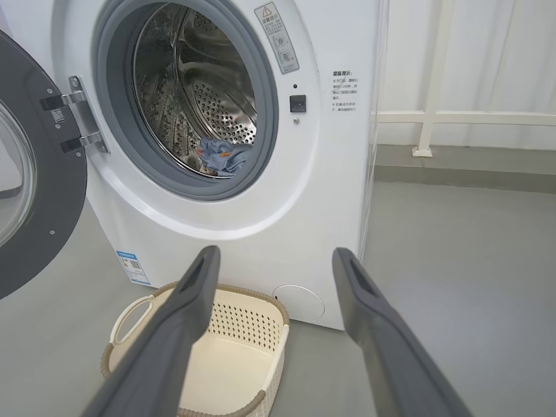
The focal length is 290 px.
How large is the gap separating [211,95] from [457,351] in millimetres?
759

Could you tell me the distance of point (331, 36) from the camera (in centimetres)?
30.5

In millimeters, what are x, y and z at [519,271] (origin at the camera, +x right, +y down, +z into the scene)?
(561, 146, 665)

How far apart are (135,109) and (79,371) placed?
20.33 inches

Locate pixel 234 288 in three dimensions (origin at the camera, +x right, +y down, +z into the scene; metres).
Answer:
(-0.078, 0.144, 0.510)

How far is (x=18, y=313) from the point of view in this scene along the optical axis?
0.671 metres

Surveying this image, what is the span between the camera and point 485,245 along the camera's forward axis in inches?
29.59

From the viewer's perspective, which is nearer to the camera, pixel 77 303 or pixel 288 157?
pixel 288 157

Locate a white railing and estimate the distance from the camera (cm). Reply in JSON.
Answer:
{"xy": [476, 118], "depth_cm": 95.8}

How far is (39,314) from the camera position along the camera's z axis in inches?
26.22

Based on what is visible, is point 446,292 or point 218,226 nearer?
point 218,226

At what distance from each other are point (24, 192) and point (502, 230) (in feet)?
3.528

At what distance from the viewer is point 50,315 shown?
660 millimetres

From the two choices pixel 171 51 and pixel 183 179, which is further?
pixel 171 51

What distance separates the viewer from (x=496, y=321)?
55.9cm

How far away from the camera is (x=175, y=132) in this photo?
67.3 centimetres

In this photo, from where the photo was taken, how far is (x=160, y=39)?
0.589 meters

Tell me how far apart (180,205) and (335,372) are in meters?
0.406
